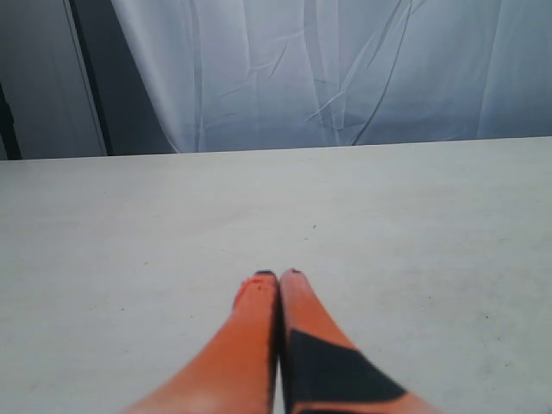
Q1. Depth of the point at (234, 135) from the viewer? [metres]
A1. Looks like 0.768m.

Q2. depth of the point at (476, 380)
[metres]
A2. I'd estimate 0.310m.

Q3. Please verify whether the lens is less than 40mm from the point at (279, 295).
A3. no

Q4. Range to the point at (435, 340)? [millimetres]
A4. Close to 343mm.

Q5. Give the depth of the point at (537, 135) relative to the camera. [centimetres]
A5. The camera is 79.9cm from the point at (537, 135).

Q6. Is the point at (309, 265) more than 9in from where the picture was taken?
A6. yes

